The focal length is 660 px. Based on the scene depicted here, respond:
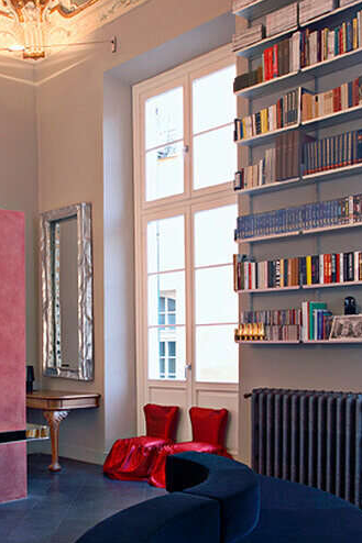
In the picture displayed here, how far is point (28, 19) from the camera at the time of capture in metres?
7.05

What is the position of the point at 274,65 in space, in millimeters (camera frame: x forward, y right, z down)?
(5125, 663, -1476)

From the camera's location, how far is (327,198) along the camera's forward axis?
195 inches

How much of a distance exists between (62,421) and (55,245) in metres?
1.95

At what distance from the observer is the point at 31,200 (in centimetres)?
755

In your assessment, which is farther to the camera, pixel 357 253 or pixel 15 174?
pixel 15 174

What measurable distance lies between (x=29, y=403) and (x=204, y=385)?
1.85 metres

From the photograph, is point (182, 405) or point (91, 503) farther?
point (182, 405)

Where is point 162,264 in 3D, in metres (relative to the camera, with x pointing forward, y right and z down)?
(6.77, -0.20, -0.06)

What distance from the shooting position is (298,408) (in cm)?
477

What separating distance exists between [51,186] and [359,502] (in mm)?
4811

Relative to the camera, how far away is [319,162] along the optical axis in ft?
15.7

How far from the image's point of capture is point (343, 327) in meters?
4.60

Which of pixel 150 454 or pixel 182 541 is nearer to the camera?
pixel 182 541

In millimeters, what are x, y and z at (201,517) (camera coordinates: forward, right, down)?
(2405, 81, 930)

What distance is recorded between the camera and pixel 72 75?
7280mm

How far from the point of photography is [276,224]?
502cm

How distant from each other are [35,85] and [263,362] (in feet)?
14.5

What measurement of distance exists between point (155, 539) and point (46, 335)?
5.36 metres

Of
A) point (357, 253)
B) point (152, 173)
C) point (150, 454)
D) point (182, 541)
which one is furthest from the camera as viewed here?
point (152, 173)

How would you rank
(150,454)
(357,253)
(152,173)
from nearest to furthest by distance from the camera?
(357,253), (150,454), (152,173)

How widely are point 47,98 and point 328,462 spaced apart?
203 inches

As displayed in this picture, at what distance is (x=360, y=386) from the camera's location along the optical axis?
15.3ft
